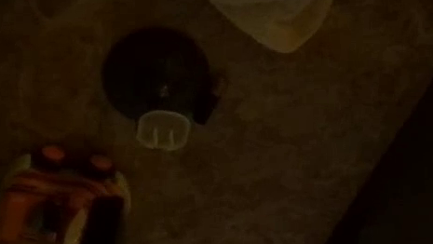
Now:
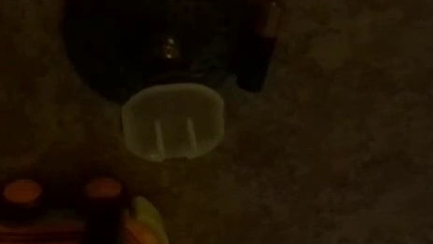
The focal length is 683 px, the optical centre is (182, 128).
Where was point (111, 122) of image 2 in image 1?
[114, 124]
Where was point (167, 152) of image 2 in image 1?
[158, 145]
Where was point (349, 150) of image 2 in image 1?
[247, 171]
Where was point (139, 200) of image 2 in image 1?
[118, 174]
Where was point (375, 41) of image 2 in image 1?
[274, 111]
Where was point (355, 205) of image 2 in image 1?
[244, 206]
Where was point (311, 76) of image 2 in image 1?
[234, 123]
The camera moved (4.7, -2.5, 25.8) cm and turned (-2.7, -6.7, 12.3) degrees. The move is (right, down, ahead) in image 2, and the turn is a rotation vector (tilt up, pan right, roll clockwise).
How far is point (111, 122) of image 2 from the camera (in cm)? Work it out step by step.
In image 1: (114, 124)
Lens distortion: small
Corrected for the turn = (114, 124) rotated by (2.7, 6.7, -12.3) degrees = (191, 98)
Shift in x = 191 - 111 = 80 px
Pixels from centre = 191 - 182 = 9 px
Depth = (focal length * move right - pixels from centre * move ahead) / shift = (683 * 4.7 - 9 * 25.8) / 80 = (3210.1 - 232.2) / 80 = 2977.9 / 80 = 37.2 cm
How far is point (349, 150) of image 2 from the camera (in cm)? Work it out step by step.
In image 1: (247, 171)
Lens distortion: small
Corrected for the turn = (247, 171) rotated by (2.7, 6.7, -12.3) degrees = (333, 116)
Shift in y = 116 - 150 = -34 px
Pixels from centre = 116 - 128 = -12 px
Depth = (focal length * move down - pixels from centre * move ahead) / shift = (683 * (-2.5) - (-12) * 25.8) / (-34) = (-1707.5 - (-309.6)) / (-34) = -1397.9 / (-34) = 41.1 cm
